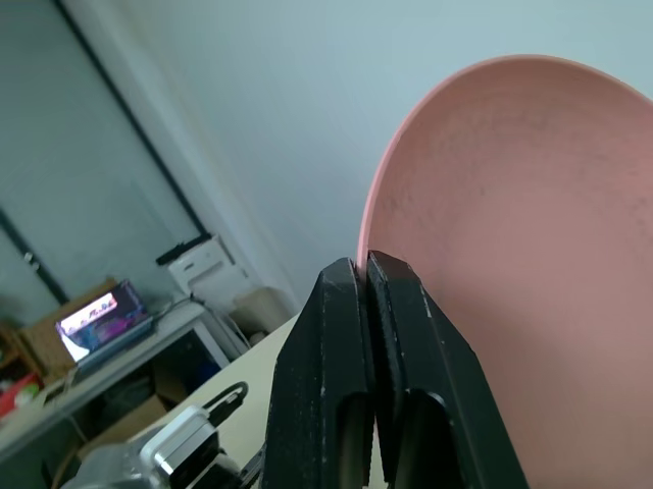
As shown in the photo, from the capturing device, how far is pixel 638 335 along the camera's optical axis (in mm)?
135

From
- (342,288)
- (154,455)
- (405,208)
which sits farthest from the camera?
(154,455)

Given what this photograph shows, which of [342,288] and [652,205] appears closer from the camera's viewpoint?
[342,288]

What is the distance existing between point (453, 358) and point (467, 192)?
0.284 ft

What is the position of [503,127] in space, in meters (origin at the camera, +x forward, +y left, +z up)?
(0.143, -0.065, 0.042)

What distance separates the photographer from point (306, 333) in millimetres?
69

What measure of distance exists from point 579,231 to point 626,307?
0.102 ft

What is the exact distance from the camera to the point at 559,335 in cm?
13.6

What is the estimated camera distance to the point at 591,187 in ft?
0.51

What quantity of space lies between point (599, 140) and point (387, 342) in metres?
0.14

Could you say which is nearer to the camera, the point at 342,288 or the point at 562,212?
the point at 342,288

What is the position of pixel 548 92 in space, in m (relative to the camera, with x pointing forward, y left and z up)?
(0.142, -0.081, 0.054)

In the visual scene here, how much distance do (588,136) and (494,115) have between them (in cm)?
4.5

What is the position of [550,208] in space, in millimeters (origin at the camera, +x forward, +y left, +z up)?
(151, -87, 14)

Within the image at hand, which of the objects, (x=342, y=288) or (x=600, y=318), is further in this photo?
(x=600, y=318)

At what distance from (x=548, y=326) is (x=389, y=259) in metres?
0.08

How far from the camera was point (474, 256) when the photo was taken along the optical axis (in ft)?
0.44

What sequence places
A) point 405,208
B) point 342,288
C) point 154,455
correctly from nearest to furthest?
point 342,288
point 405,208
point 154,455

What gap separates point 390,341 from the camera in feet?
0.22

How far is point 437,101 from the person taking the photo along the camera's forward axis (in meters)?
0.12

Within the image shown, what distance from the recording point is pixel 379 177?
98 mm

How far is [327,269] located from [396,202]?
0.133 feet

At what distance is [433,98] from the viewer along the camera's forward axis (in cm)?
11.5
